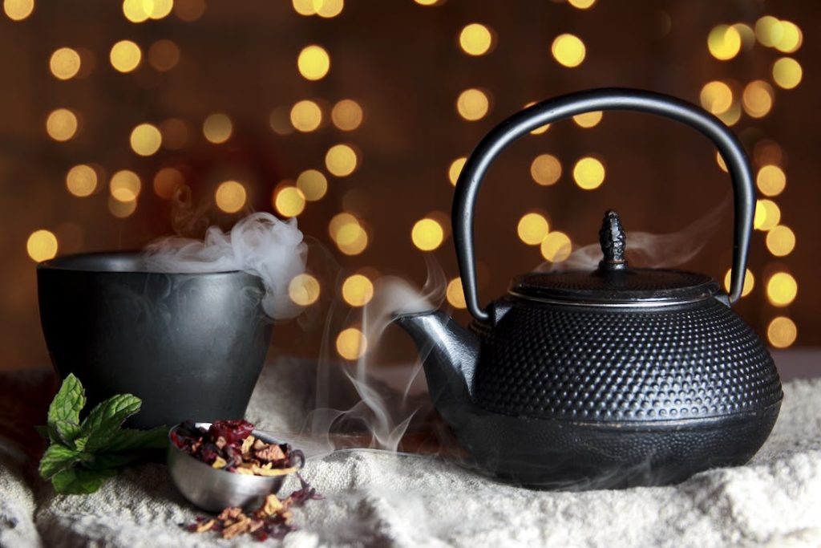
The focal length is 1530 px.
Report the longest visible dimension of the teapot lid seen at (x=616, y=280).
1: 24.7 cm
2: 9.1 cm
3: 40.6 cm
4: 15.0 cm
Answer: 2
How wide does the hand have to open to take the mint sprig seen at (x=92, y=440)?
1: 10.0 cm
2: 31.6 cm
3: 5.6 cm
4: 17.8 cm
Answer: 3
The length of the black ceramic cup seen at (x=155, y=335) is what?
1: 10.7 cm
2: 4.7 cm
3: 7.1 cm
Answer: 1
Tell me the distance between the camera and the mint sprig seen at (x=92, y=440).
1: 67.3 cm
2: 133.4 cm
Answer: 1
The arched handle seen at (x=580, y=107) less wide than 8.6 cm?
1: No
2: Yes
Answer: 1
